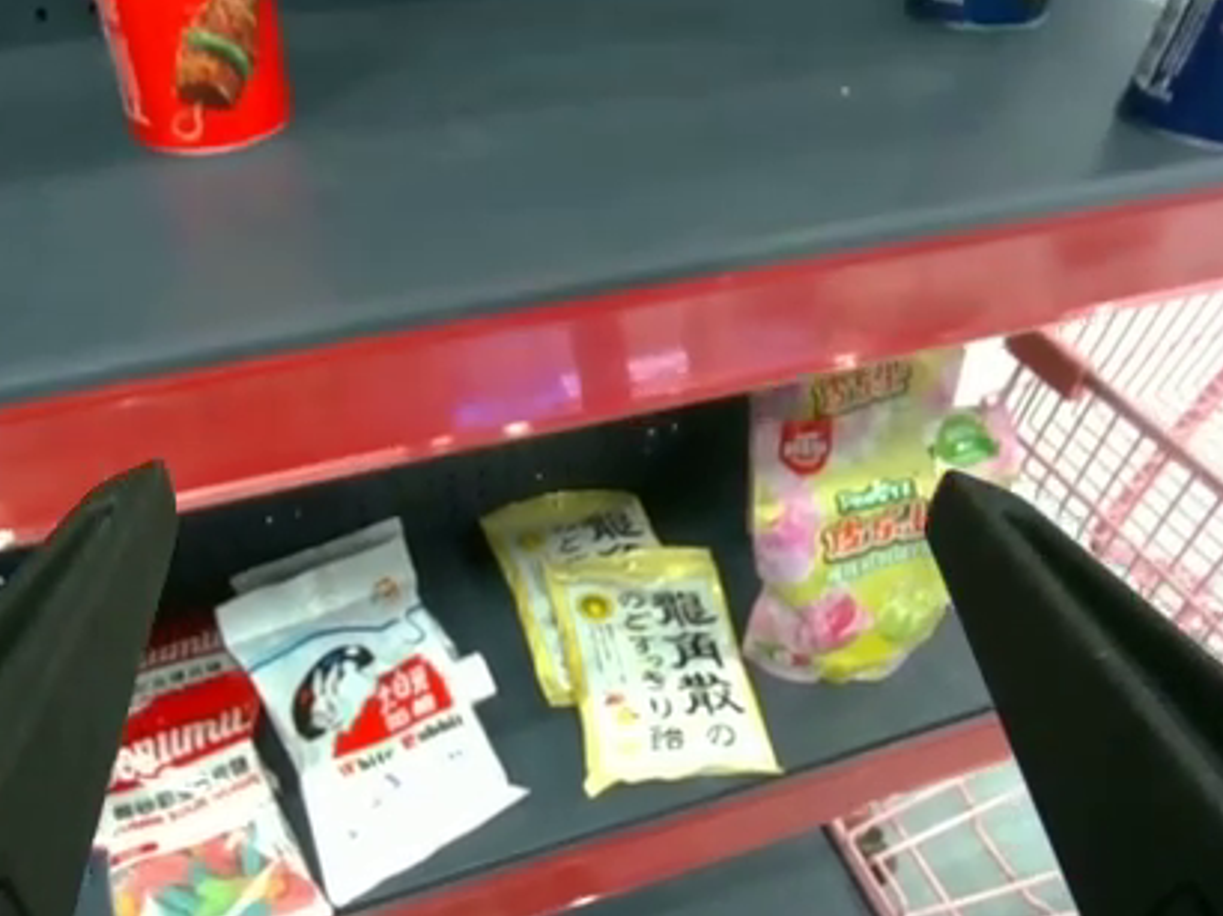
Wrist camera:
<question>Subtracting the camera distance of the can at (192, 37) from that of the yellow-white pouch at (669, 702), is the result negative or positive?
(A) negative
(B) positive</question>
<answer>B</answer>
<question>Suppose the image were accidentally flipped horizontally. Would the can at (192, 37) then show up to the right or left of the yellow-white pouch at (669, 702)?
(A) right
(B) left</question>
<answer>A</answer>
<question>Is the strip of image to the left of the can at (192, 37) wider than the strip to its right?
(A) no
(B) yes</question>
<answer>A</answer>
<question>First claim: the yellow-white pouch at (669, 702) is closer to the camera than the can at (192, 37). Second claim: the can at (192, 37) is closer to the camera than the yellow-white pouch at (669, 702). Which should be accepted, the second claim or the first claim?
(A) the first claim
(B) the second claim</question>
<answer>B</answer>
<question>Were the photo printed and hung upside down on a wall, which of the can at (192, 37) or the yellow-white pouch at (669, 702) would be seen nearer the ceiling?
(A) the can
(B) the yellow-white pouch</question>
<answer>B</answer>
